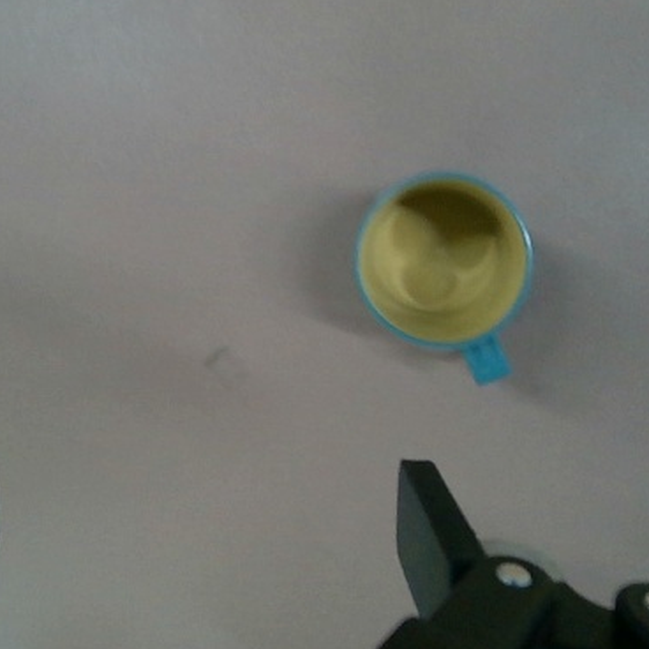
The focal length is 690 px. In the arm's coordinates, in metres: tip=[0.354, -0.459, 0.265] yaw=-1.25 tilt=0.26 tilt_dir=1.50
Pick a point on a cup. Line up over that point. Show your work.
Cup: at (443, 246)
Going straight down, the gripper lands at: (330, 342)
Error right in the image ≈ 0.069 m
Error up in the image ≈ 0.059 m
Image right, in the arm's axes = (cos(yaw), sin(yaw)) = (cos(-1.25), sin(-1.25)) = (0.315, -0.949)
Image up, in the arm's axes = (-sin(yaw), cos(yaw)) = (0.949, 0.315)
Move = error right × image right + error up × image up = 0.069 × (0.315, -0.949) + 0.059 × (0.949, 0.315) = (0.078, -0.047) m
Goal = tip + move = (0.354, -0.459) + (0.078, -0.047) = (0.432, -0.506) m
Length of the move = √(0.078² + (-0.047)²) = 0.091 m
Lined up already (within 0.02 m)? 0.091 ≥ 0.02, so no
